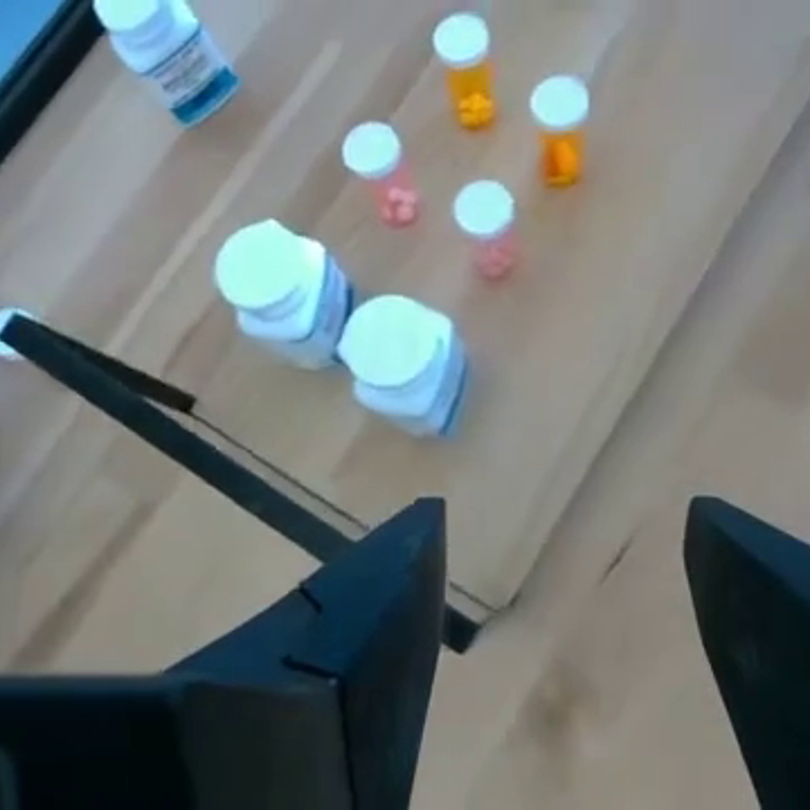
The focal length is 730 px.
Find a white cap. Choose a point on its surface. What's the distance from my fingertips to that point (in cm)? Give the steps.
Where the fingertips would meet: pixel (560, 538), depth ≈ 11.0 cm
White cap: pixel (559, 97), depth ≈ 33.9 cm
Ahead = object depth − fingertip depth = 33.9 − 11.0 = 22.9 cm
Right of the fingertips ≈ 2.1 cm
Down from the fingertips ≈ -16.6 cm
Distance = √(ahead² + right² + down²) = √(22.9² + 2.1² + (-16.6)²) = 28.4 cm
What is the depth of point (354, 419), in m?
0.380
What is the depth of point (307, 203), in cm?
46.1
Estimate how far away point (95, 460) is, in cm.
43.8
